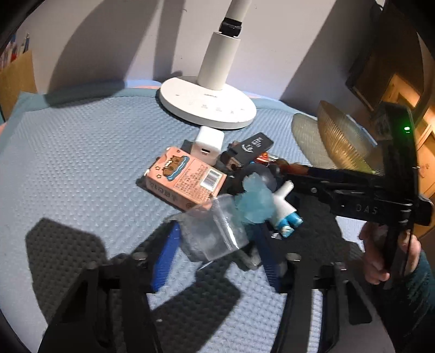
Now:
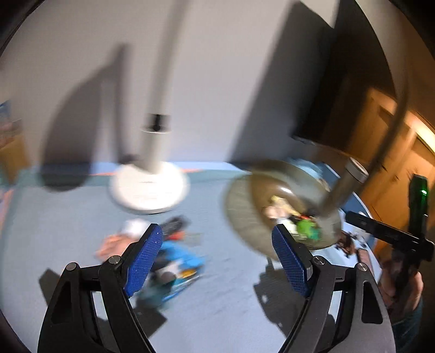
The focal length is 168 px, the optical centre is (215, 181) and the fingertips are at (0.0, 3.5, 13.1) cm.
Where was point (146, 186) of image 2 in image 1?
[209, 98]
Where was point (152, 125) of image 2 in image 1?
[222, 31]
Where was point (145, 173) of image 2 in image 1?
[203, 87]
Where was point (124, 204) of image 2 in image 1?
[181, 115]
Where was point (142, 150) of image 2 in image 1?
[206, 56]
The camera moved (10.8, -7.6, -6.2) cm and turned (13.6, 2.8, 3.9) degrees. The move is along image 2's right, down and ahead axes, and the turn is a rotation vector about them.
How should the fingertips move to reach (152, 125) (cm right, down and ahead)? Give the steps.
Match in image 1: (222, 31)
Lens distortion: too large to triangulate
Depth by eye ~ 28.6 cm
Right of the camera ~ -11.8 cm
Down from the camera ~ -10.5 cm
Offset = (right, down, depth) - fingertips = (-11.8, -10.5, 28.6) - (0.0, 3.5, 13.1) = (-11.8, -14.0, 15.5) cm
Between the fingers? no
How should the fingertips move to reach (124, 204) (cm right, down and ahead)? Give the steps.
Match in image 1: (181, 115)
Lens distortion: too large to triangulate
Depth by eye ~ 26.8 cm
Right of the camera ~ -16.4 cm
Down from the camera ~ 4.2 cm
Offset = (right, down, depth) - fingertips = (-16.4, 4.2, 26.8) - (0.0, 3.5, 13.1) = (-16.4, 0.7, 13.7) cm
Between the fingers? no
